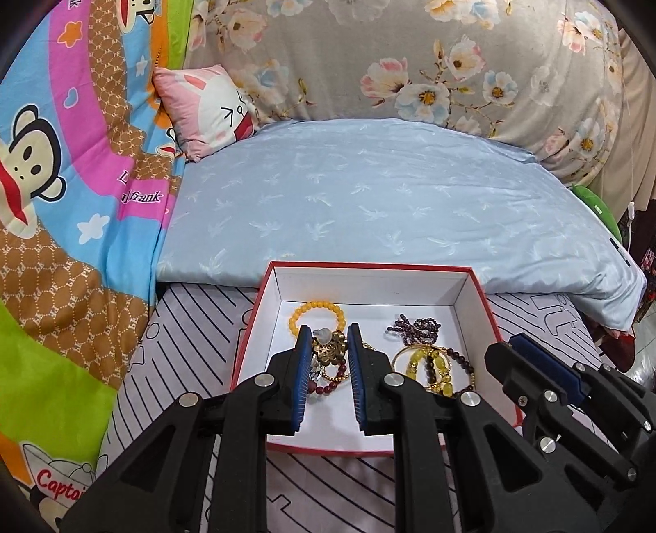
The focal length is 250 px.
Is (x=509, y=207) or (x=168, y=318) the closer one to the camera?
(x=168, y=318)

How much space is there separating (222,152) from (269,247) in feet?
1.732

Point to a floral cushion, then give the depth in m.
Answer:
(410, 62), 0.647 m

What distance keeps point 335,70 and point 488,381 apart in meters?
0.978

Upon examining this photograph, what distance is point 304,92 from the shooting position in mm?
784

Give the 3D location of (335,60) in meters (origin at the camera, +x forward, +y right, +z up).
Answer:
(0.677, 0.024, 0.731)

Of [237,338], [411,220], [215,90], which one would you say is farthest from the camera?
[215,90]

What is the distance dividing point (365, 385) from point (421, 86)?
1.019m

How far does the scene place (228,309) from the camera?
294mm

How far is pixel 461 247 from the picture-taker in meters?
0.326

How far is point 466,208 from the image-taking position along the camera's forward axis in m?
0.417

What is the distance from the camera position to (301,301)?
30.3cm

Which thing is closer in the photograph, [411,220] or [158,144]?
[411,220]

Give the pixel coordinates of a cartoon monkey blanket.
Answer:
(62, 197)

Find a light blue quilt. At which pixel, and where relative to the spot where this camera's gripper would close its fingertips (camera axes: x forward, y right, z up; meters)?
(390, 197), offset (0.304, 0.112, 0.159)

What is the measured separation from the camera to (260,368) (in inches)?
8.85

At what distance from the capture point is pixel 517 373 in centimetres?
8.5

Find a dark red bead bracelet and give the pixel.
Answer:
(330, 386)

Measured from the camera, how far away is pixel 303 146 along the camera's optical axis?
2.168 feet

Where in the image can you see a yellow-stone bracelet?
(431,365)

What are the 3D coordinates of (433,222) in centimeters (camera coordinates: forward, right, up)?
(37.7, 17.0, 7.1)

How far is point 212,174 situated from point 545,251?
0.725 meters

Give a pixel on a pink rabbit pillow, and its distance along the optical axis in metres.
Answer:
(209, 109), 0.596 metres
